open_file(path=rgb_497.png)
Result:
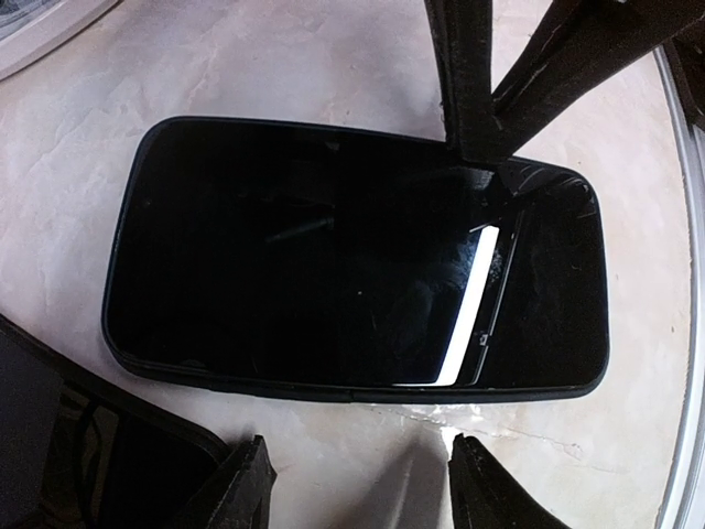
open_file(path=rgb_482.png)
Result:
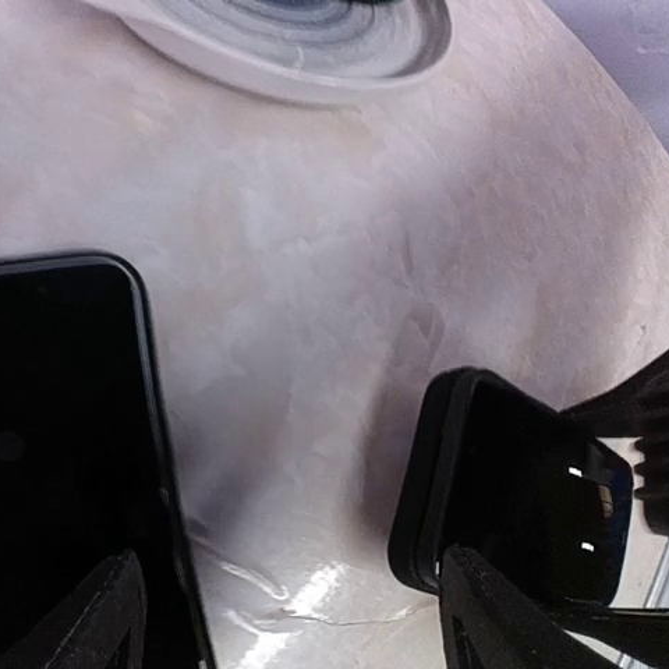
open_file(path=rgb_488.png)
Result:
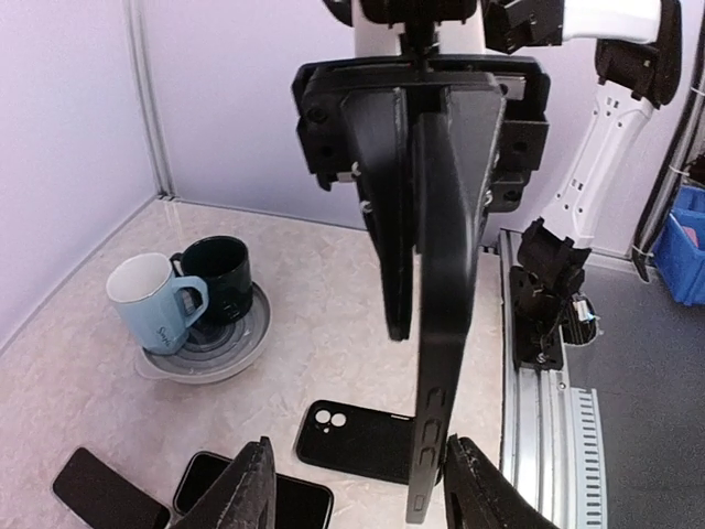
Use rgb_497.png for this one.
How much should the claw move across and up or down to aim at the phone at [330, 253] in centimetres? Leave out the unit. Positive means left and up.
[0.7, 4.3]

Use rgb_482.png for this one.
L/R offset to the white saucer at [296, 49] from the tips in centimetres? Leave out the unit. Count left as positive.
-0.5

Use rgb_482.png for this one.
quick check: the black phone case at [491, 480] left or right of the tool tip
right

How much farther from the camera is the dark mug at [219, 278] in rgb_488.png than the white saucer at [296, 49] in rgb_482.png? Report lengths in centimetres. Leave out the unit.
24.6

